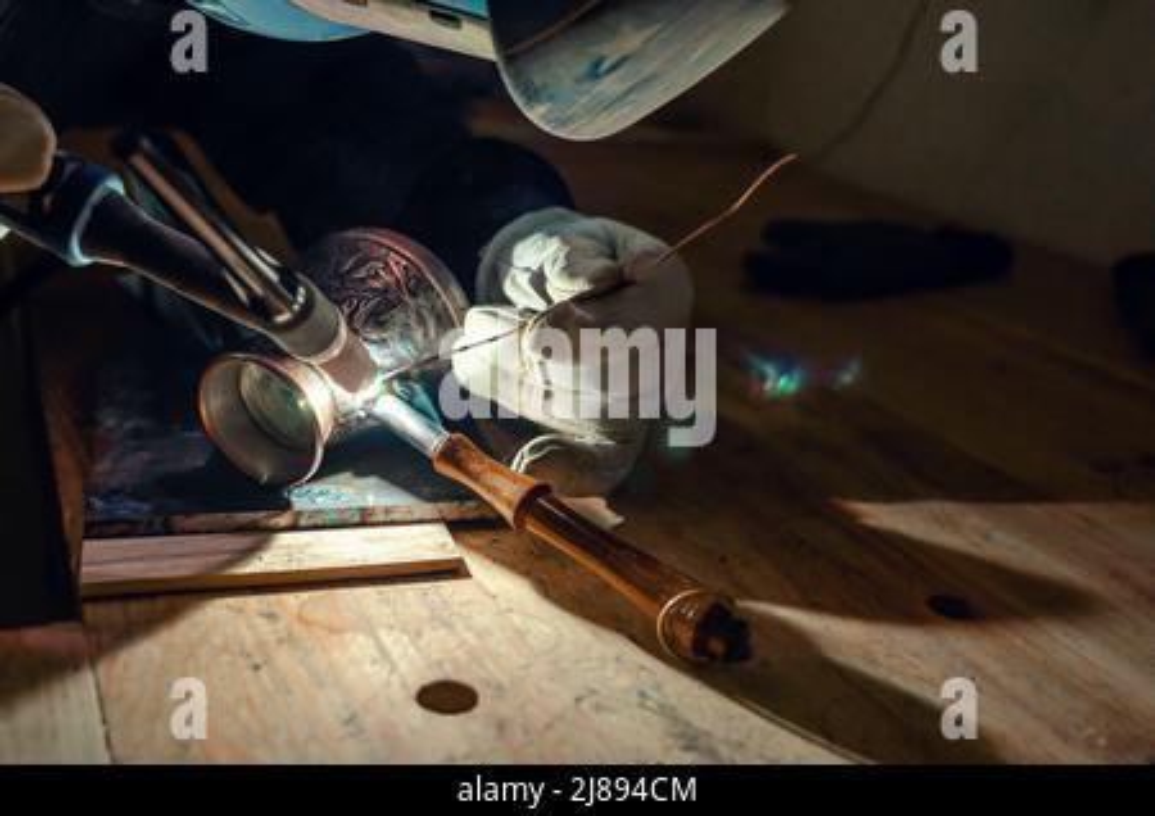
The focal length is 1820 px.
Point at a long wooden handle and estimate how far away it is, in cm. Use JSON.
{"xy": [604, 558], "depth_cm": 74.4}
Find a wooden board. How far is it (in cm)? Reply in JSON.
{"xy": [265, 560], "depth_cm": 76.9}
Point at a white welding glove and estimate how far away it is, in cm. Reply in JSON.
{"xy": [537, 357], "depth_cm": 83.4}
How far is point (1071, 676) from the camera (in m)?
0.750
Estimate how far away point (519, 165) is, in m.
0.992
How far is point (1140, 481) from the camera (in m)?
0.946
